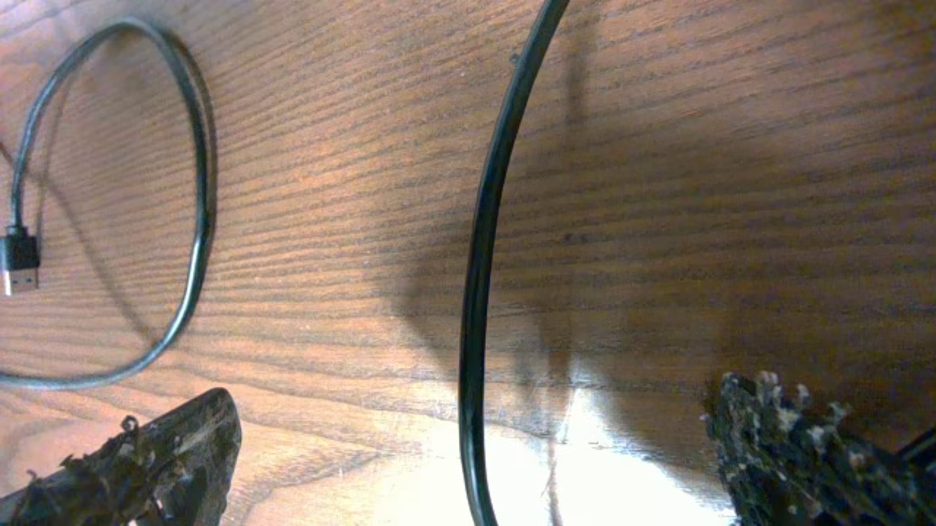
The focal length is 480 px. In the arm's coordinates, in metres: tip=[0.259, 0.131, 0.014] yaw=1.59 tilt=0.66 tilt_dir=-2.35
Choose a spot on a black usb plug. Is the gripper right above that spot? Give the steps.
Black usb plug: pixel (24, 268)
Going straight down, the gripper lands at: (515, 403)
Offset right in the picture ≈ -0.276 m
Offset up in the picture ≈ 0.033 m
Picture right, in the arm's axes = (cos(yaw), sin(yaw)) = (cos(1.59), sin(1.59)) = (-0.019, 1.000)
Picture up, in the arm's axes = (-sin(yaw), cos(yaw)) = (-1.000, -0.019)
Move = offset right × picture right + offset up × picture up = -0.276 × (-0.019, 1.000) + 0.033 × (-1.000, -0.019) = (-0.028, -0.277) m
Target = tip + move = (0.259, 0.131) + (-0.028, -0.277) = (0.231, -0.146) m
Distance to move = √((-0.028)² + (-0.277)²) = 0.278 m
Lined up (within 0.02 m)? 0.278 ≥ 0.02, so no
